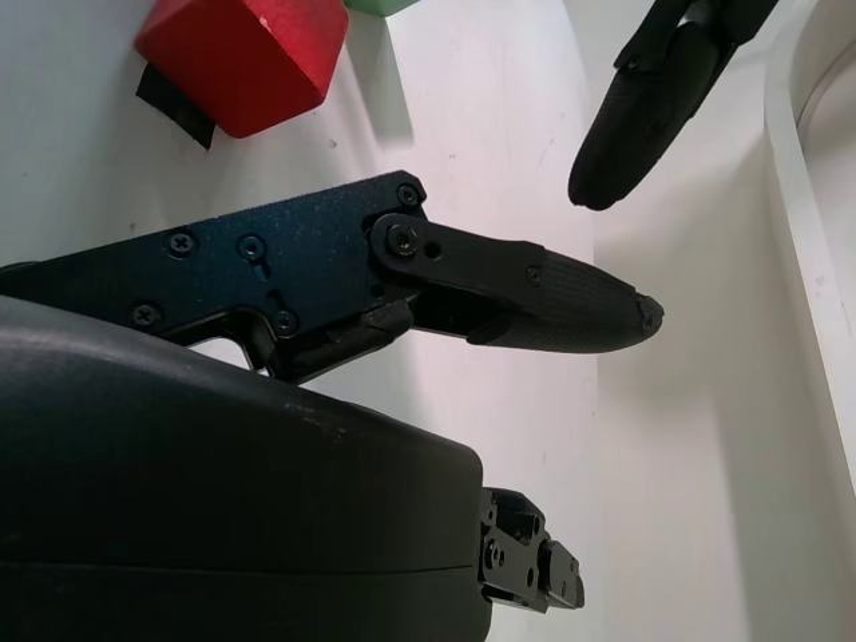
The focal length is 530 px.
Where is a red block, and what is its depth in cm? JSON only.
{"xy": [246, 60], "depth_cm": 16.5}
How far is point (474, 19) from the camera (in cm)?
39.6
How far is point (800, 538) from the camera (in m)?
0.448
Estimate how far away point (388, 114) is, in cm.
28.2
